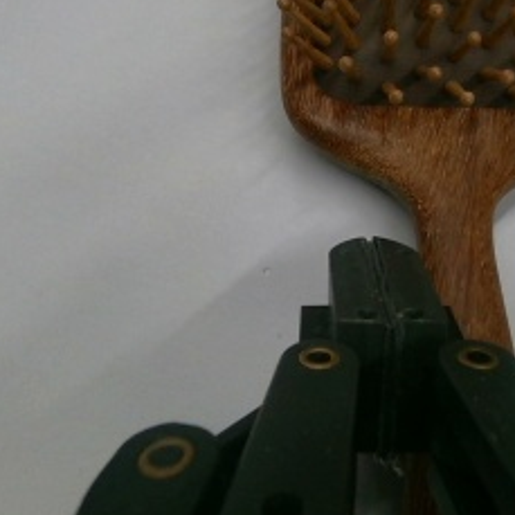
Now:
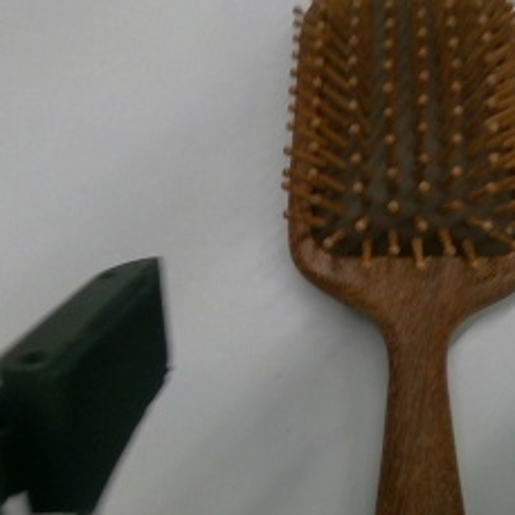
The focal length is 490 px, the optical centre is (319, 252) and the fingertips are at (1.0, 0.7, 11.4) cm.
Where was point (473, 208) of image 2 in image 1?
out of view
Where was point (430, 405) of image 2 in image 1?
[480, 284]
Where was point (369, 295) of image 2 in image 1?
[391, 152]
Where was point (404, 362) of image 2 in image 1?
[441, 231]
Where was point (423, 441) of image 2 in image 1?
[474, 329]
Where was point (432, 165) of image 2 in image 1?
out of view
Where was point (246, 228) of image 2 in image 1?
[222, 93]
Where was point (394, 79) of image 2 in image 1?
out of view
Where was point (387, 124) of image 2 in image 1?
out of view
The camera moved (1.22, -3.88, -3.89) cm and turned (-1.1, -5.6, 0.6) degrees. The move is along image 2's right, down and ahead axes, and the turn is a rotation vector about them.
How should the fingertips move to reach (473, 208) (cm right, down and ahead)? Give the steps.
In image 1: out of view, so can't triangulate
Depth ≈ 14.9 cm
Right of the camera = (x - centre x) · depth / focal length = (473 - 319) · 14.9 / 490 = 4.7 cm
Down from the camera = (y - centre y) · depth / focal length = (208 - 252) · 14.9 / 490 = -1.3 cm
From the fingertips = (right, down, depth) - fingertips = (4.7, -1.3, 14.9) - (1.0, 0.7, 11.4) = (3.7, -2.0, 3.5) cm
If I closed now, would that point be between the fingertips? no
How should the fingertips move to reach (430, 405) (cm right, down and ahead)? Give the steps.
In image 1: (480, 284)
Lens distortion: small
Without the rotation = (480, 284) rotated by (1.1, 5.6, -0.6) degrees = (535, 274)
Parallax in y = 274 - 405 = -131 px
Pixels from centre = 274 - 252 = 22 px
Depth = (focal length · move down - pixels from centre · move ahead) / parallax = (490 · (-3.88) - 22 · (-3.89)) / (-131) = (-1901.2 - (-85.58)) / (-131) = -1815.62 / (-131) = 13.9 cm
Right of the camera = (x - centre x) · depth / focal length = (430 - 319) · 13.9 / 490 = 3.1 cm
Down from the camera = (y - centre y) · depth / focal length = (405 - 252) · 13.9 / 490 = 4.3 cm
From the fingertips = (right, down, depth) - fingertips = (3.1, 4.3, 13.9) - (1.0, 0.7, 11.4) = (2.1, 3.6, 2.5) cm
If I closed now, would that point be between the fingertips? no
